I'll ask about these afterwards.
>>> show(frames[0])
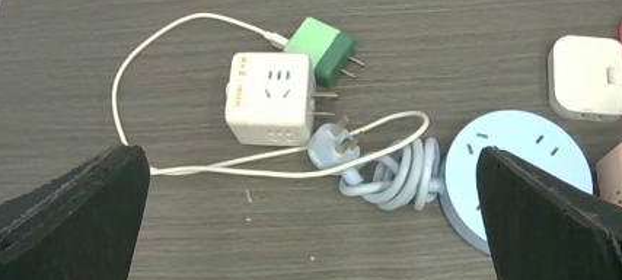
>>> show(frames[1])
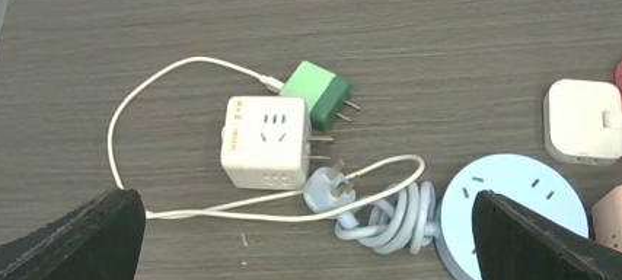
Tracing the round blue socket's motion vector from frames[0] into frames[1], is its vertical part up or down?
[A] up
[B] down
[B] down
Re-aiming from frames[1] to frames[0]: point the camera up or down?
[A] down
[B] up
[A] down
